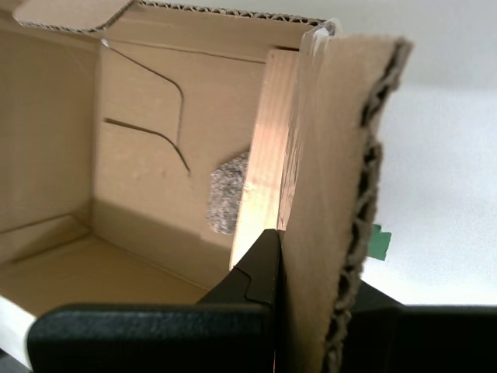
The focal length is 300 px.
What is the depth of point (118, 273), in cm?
27.4
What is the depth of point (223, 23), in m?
0.125
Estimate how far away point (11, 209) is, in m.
0.239
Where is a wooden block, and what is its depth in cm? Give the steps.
Position in the image: (258, 214)
Opposite edges: (249, 157), (283, 163)
Apparent size = √((283 - 249)² + (163 - 157)²) = 35 px
Actual size ≈ 1.9 cm
Depth = focal length × actual size / apparent size = 300 × 1.9 / 35 = 16.3 cm
